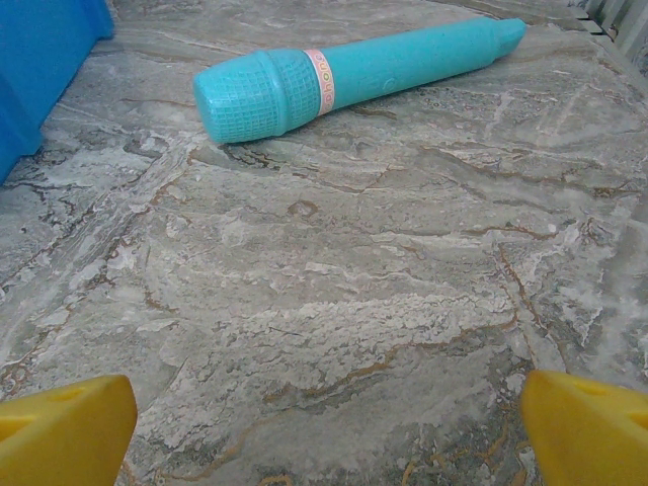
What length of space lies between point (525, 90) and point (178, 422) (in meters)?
0.284

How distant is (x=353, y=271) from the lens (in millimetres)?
178

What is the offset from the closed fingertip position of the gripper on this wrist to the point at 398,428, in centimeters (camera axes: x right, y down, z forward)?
(2.5, 3.0, 4.5)

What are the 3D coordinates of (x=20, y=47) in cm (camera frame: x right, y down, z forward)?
(-16.8, -10.8, 21.6)

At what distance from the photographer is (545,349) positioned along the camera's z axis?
15.6 cm

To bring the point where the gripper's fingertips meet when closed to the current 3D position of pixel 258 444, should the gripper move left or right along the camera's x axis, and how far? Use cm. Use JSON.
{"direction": "left", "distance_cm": 2.4}

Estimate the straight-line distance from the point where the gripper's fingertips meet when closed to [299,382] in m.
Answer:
0.058

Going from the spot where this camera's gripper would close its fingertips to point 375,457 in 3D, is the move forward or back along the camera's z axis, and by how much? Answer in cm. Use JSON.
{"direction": "forward", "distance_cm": 3.9}

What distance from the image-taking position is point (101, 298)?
16.8 centimetres

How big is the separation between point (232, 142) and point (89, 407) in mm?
164

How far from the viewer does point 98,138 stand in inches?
9.15

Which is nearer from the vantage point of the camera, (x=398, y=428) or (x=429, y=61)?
(x=398, y=428)

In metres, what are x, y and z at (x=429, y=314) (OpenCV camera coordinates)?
(0.044, 0.030, 0.165)

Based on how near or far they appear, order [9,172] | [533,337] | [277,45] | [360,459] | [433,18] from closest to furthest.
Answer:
[360,459] < [533,337] < [9,172] < [277,45] < [433,18]

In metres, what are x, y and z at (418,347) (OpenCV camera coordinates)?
(0.037, 0.041, 0.156)

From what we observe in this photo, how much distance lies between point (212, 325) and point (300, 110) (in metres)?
0.122

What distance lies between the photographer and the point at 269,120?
20.8 cm

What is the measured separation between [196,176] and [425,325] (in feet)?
0.461

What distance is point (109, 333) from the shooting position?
0.158 metres

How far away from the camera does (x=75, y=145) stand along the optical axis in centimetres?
22.8

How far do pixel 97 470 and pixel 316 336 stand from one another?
9.0cm

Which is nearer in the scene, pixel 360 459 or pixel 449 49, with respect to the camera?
pixel 360 459

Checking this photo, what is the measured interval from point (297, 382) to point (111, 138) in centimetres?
18.4

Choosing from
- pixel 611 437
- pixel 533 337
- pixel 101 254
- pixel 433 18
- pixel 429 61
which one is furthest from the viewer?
pixel 433 18

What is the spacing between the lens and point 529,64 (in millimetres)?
289

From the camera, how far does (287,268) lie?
0.178 meters

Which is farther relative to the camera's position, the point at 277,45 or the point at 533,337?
the point at 277,45
